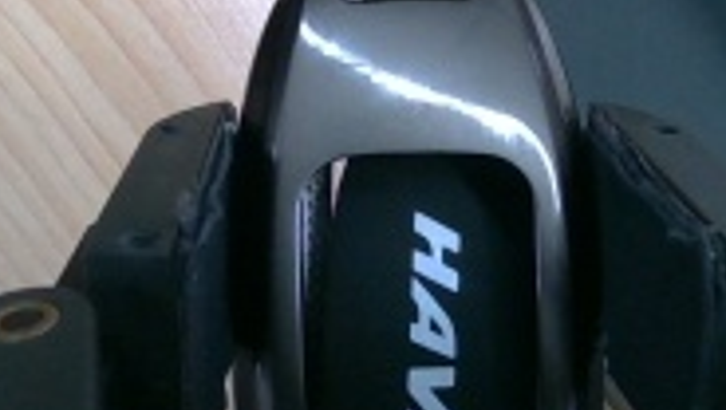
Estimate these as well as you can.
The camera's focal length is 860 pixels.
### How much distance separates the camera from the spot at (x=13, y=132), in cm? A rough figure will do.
23

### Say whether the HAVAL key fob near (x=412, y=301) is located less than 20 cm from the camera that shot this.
Yes.

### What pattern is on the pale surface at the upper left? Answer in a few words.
Wood-like grain stripes

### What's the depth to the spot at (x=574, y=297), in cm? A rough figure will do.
8

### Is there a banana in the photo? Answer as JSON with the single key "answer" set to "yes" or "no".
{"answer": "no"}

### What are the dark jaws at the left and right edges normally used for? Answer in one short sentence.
They are used to grip and hold objects.

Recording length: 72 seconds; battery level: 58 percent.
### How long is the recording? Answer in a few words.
72 seconds

